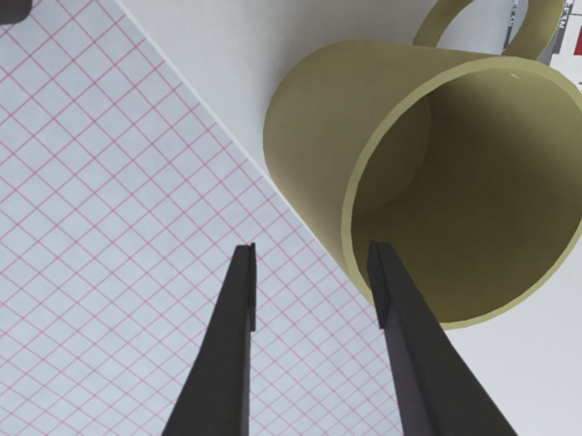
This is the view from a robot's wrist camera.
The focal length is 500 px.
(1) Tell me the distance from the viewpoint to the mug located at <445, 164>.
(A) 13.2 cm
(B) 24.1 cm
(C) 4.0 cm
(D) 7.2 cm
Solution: (B) 24.1 cm
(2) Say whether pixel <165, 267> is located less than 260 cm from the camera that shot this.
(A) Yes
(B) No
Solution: (A) Yes
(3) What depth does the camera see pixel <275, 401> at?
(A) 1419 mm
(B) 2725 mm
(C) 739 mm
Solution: (A) 1419 mm
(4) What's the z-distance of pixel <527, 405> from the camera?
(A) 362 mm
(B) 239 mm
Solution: (A) 362 mm
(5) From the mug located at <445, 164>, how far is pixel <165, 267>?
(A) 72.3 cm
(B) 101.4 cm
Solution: (B) 101.4 cm
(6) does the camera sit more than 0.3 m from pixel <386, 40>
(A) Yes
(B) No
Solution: (B) No
